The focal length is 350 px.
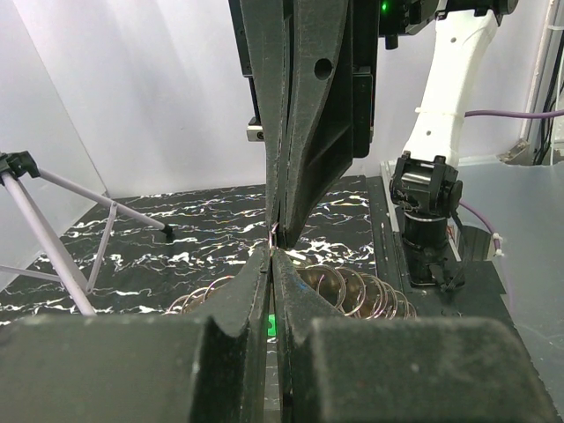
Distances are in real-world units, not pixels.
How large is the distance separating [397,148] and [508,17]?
0.295 meters

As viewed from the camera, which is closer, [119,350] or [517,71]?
[119,350]

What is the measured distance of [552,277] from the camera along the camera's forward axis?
1.484 ft

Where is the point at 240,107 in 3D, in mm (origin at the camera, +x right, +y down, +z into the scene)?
(-77, -232, 752)

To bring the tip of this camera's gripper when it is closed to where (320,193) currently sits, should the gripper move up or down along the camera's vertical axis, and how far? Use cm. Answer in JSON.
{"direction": "up", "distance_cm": 2.9}

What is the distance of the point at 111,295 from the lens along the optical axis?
1.930 ft

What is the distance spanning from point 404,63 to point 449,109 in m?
0.275

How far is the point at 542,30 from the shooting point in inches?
23.59

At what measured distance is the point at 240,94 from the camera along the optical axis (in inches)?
28.98

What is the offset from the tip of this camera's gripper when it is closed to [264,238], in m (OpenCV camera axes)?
(-0.018, 0.027, 0.495)

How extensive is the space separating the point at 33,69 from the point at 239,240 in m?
0.614

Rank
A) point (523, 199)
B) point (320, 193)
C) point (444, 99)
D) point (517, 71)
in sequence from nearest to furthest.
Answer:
point (320, 193), point (444, 99), point (523, 199), point (517, 71)

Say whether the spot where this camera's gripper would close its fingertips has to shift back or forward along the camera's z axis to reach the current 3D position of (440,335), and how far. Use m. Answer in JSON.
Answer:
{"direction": "back", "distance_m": 0.117}

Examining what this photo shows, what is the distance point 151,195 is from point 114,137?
0.552 ft

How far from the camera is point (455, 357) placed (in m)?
0.031

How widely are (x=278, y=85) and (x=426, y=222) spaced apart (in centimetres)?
41.0

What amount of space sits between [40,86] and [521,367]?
98.3 centimetres

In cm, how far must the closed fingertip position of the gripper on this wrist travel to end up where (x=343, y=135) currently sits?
8.0

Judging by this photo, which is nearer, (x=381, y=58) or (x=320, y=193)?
(x=320, y=193)

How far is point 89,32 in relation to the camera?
720 mm

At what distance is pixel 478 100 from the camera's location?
686 millimetres

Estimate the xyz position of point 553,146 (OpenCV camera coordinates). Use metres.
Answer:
(0.545, -0.132, 0.667)

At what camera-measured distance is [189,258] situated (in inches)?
25.01

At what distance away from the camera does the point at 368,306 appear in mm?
463

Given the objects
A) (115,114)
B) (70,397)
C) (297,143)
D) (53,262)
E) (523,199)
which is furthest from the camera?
(115,114)

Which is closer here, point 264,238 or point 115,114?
point 264,238

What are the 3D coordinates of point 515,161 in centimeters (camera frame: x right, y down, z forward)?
(49.3, -10.8, 69.9)
